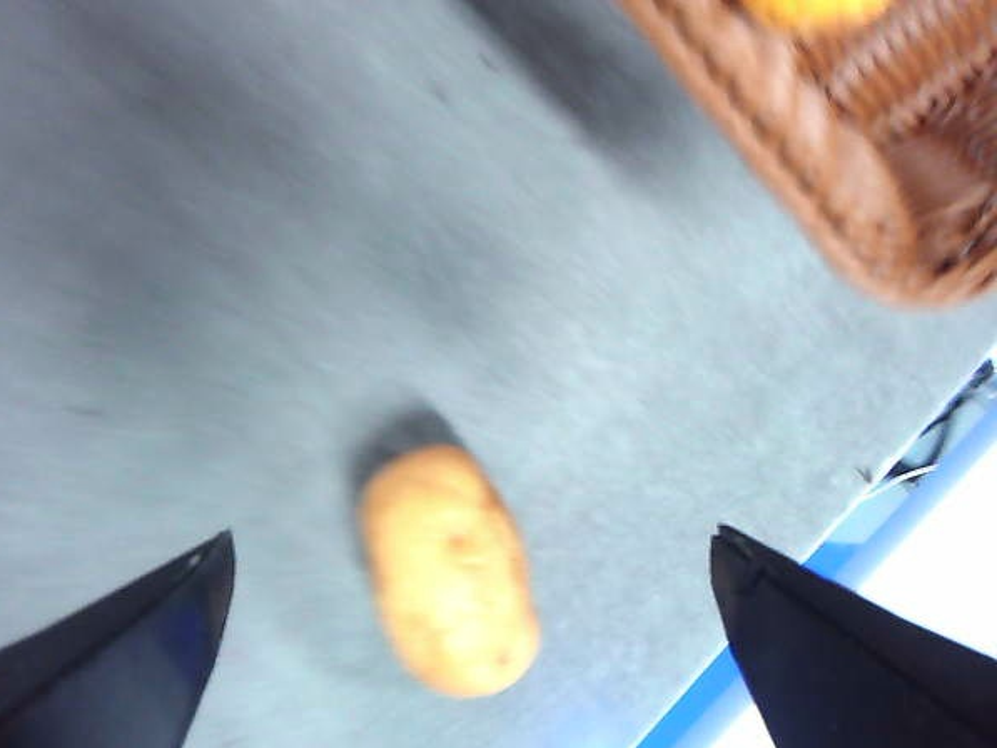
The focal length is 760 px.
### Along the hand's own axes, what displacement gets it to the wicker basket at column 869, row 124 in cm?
13cm to the right / 7cm up / 16cm forward.

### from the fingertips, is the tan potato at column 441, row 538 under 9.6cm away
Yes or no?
No.

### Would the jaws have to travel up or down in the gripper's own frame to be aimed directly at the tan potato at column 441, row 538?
Down.

